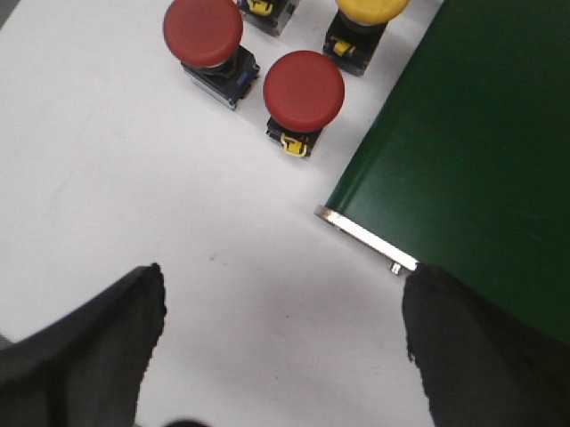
Need depth of point column 289, row 355 from the camera.
Answer: 265 mm.
Does point column 297, row 225 lie beyond 130 mm of the camera?
Answer: Yes.
Estimate, in the real 3D scene, the distance from point column 432, row 129 to point column 289, row 355.
Answer: 156 mm.
In this image, which is closer: point column 194, row 357 or point column 505, row 127?
Answer: Point column 505, row 127.
At what distance from the camera does point column 432, row 129 appear?
Answer: 208 mm.
Point column 261, row 292: less than 600 mm from camera?
Answer: Yes.
Can you tell how far point column 313, row 173 is from the camera?
Answer: 275 mm.
